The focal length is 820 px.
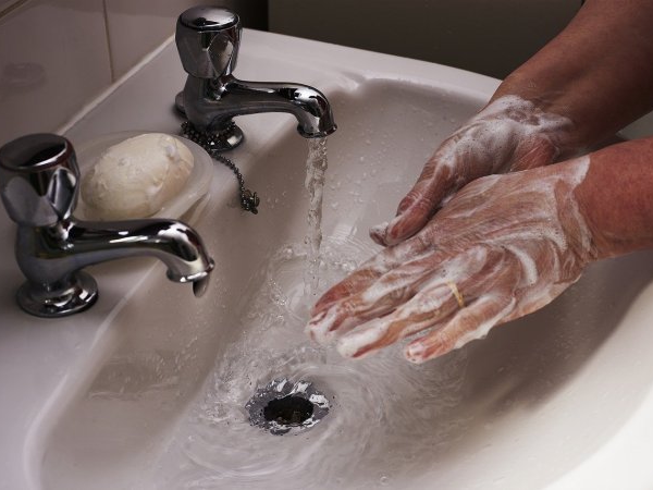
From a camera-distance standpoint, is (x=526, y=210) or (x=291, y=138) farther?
(x=291, y=138)

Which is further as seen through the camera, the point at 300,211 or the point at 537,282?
the point at 300,211

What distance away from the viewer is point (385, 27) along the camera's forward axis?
1083 millimetres

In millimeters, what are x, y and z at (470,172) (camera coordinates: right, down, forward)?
(126, -63, 719)

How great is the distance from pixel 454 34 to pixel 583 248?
20.7 inches

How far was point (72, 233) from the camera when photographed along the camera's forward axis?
1.74 ft

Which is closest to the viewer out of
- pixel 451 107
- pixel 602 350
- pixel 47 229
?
pixel 47 229

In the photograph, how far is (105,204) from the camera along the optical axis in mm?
609

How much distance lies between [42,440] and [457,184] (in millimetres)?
394

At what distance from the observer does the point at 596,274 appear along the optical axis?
70 cm

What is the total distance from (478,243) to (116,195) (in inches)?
10.7

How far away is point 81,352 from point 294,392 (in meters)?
0.23

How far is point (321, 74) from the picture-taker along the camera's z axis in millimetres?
881

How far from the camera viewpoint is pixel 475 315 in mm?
579

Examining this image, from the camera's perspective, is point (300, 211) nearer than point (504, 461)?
No

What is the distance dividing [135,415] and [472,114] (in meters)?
0.47

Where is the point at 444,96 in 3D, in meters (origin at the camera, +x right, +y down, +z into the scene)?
(0.13, -0.16, 0.87)

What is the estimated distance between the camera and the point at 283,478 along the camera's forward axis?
63 cm

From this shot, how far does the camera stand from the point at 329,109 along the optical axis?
69 cm

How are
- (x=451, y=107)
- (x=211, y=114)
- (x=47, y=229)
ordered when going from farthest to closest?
1. (x=451, y=107)
2. (x=211, y=114)
3. (x=47, y=229)

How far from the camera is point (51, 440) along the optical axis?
19.7 inches

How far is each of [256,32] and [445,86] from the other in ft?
0.76

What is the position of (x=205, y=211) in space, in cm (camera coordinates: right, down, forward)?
(-10, -3, 70)
